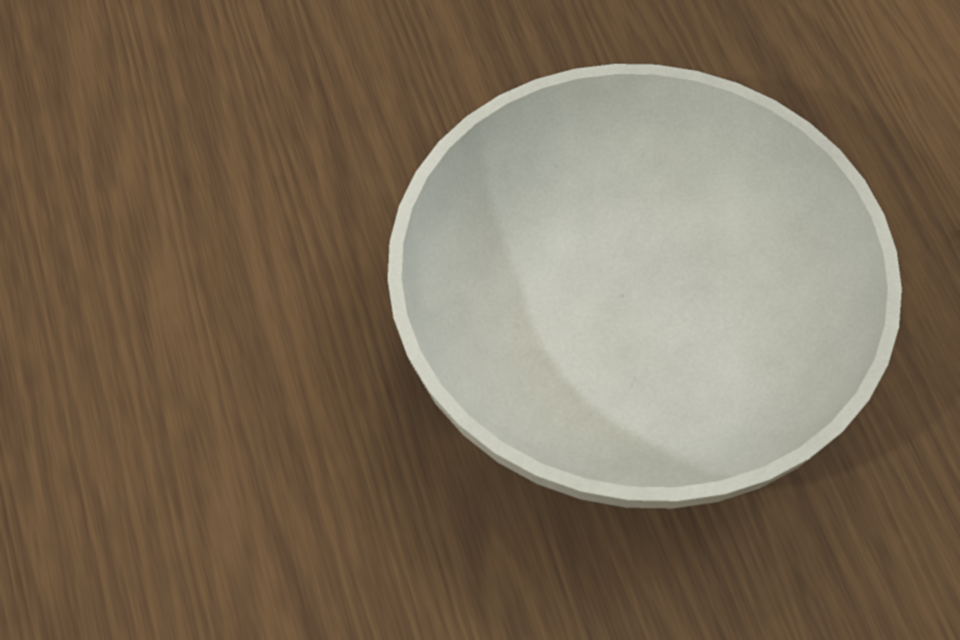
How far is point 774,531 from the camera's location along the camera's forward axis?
360 mm

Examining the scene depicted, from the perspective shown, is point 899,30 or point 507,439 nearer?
point 507,439

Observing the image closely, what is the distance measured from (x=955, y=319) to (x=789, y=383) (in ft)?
0.166

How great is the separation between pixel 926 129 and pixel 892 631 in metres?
0.139

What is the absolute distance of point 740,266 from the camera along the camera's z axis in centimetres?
38.9

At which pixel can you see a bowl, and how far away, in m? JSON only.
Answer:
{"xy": [644, 285], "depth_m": 0.387}

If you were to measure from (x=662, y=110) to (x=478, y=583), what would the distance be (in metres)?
0.123

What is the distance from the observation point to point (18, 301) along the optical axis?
389 mm

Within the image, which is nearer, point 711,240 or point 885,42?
point 711,240

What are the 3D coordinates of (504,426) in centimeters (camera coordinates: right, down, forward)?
(0.6, 2.4, 35.9)

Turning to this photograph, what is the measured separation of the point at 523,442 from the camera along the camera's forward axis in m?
0.357

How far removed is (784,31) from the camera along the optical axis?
1.420ft

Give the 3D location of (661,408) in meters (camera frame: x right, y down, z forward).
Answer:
(0.042, 0.021, 0.371)

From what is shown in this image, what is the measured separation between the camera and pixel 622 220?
0.396 metres

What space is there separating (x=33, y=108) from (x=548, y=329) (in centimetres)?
15.0

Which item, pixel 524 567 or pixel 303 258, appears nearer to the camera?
pixel 524 567

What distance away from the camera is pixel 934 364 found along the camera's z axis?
0.382 meters

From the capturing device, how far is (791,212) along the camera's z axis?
38.3 centimetres
